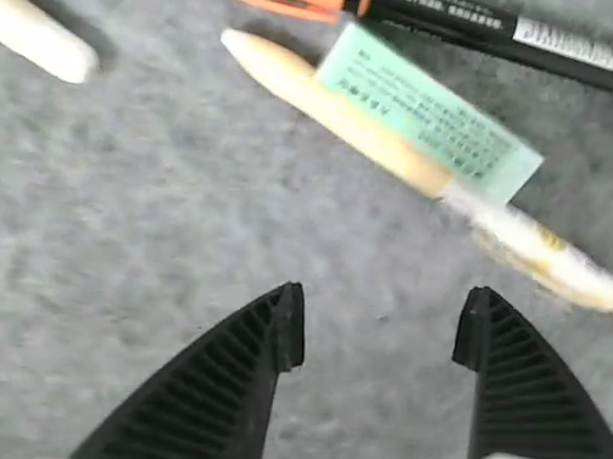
Prompt: please estimate depth for the white pen at (x=21, y=22)
Use a full sentence.
Response: Measured from the camera, the white pen at (x=21, y=22) is 14.1 cm away.

Prompt: So how far away from us is the pale green eraser at (x=429, y=107) in this picture? Use a full sentence.
Response: From the viewpoint of this photo, the pale green eraser at (x=429, y=107) is 13.4 cm away.

Prompt: Which is the closer of the two, the surface at (x=419, y=206) or the surface at (x=345, y=357)? Use a full sentence.
Response: In this photo, of the surface at (x=419, y=206) and the surface at (x=345, y=357), the one closer to the camera is the surface at (x=419, y=206).

Prompt: nearer the camera? the surface at (x=305, y=50) or the surface at (x=452, y=443)
Use a full sentence.
Response: Comparing the surface at (x=305, y=50) with the surface at (x=452, y=443), the nearer to the camera is the surface at (x=305, y=50).

Prompt: The cream pen at (x=350, y=116) vs the surface at (x=422, y=228): is the first one farther from the camera? (yes/no)
Response: no

Prompt: Which one is closer to the lens, the surface at (x=140, y=272) or the surface at (x=276, y=80), in this image? Use a full sentence.
Response: Of the surface at (x=140, y=272) and the surface at (x=276, y=80), the lower depth value goes to the surface at (x=276, y=80).

